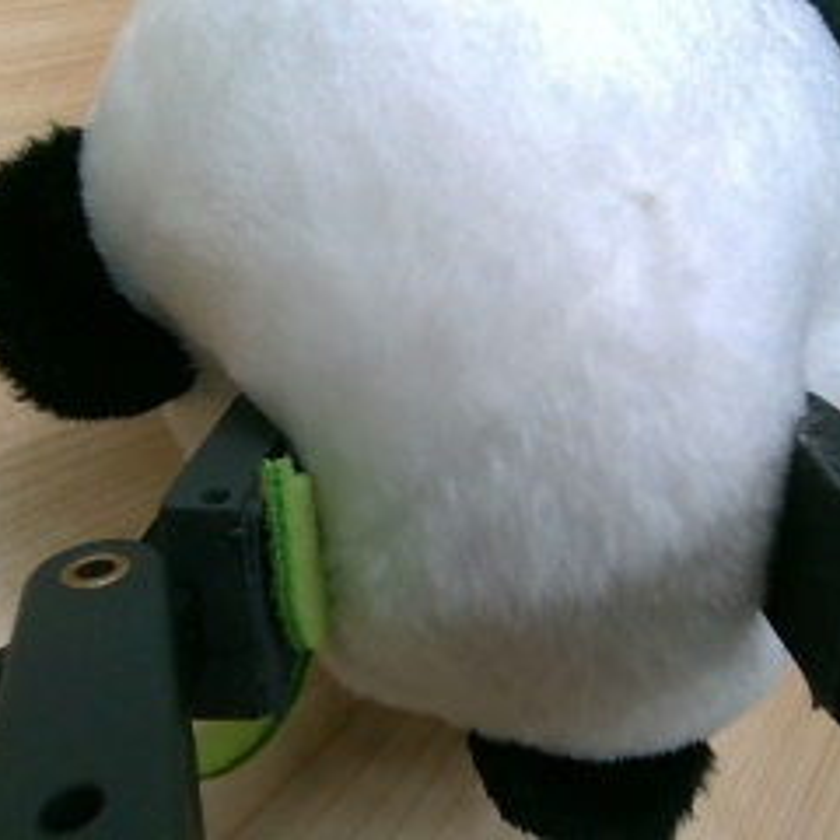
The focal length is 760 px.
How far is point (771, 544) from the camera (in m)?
0.082
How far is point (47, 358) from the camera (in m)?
0.107
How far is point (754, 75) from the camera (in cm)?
8.6
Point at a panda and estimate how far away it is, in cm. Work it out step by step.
Position in the image: (530, 229)
Endpoints: (109, 64), (800, 412)
Apparent size = √((800 − 109)² + (412 − 64)²) = 774 px
Physical size ≈ 8.7 cm
Depth = focal length × physical size / apparent size = 760 × 8.7 / 774 = 8.5 cm
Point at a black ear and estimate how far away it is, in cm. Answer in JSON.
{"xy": [92, 358], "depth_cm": 10.9}
